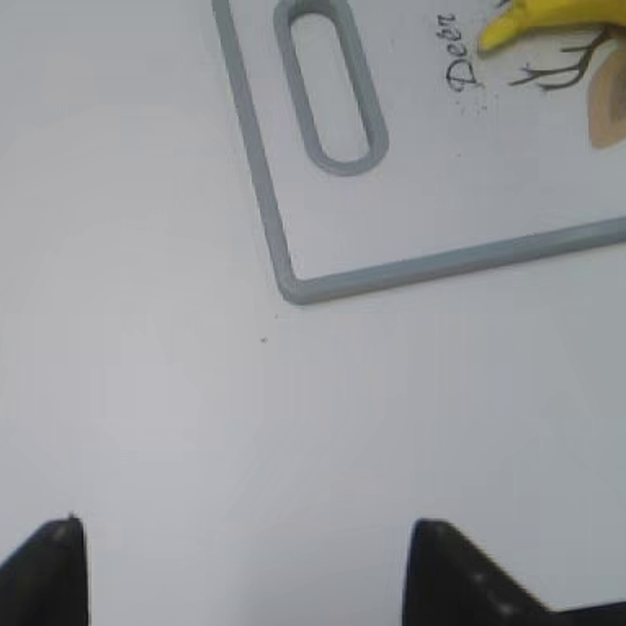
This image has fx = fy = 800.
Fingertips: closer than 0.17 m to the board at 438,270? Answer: no
